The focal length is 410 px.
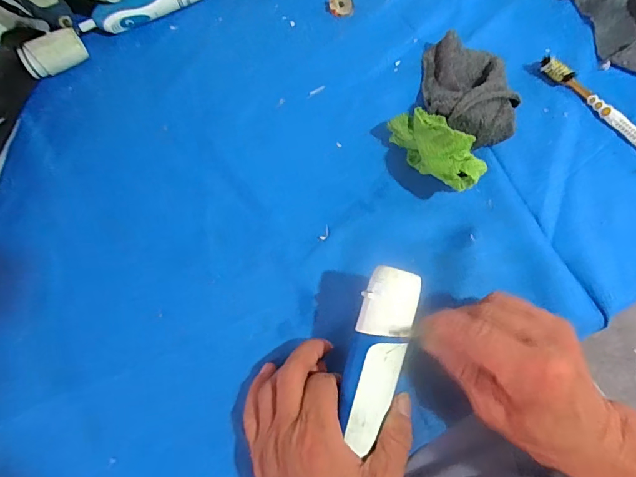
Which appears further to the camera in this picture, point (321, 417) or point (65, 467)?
point (65, 467)

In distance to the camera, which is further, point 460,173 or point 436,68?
point 436,68

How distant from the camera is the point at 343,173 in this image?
36.7 centimetres

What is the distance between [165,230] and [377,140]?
20.4 cm

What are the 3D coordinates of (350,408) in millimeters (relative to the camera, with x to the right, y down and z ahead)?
(21, 108, 270)

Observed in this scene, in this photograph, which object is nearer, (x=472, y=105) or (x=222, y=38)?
(x=472, y=105)

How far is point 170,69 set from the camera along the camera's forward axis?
1.357ft

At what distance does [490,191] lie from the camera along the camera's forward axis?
1.148ft

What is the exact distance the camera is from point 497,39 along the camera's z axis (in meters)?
0.402

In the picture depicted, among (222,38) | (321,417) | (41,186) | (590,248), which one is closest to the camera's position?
(321,417)

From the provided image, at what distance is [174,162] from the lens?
0.374m

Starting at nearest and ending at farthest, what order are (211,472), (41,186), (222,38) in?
(211,472) < (41,186) < (222,38)

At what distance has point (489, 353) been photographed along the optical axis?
0.787 feet

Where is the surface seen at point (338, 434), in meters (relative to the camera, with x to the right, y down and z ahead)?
(0.013, 0.122, 0.264)

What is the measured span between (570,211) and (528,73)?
0.142 m

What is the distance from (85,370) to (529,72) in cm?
46.9

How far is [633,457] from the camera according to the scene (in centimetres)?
24.5

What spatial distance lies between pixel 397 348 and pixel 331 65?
278 millimetres

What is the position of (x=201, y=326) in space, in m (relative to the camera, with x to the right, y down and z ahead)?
(-0.092, 0.070, 0.333)

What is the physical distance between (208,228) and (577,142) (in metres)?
0.338

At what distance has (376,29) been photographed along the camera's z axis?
1.363ft

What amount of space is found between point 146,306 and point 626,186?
416 millimetres

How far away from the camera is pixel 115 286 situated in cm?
34.5
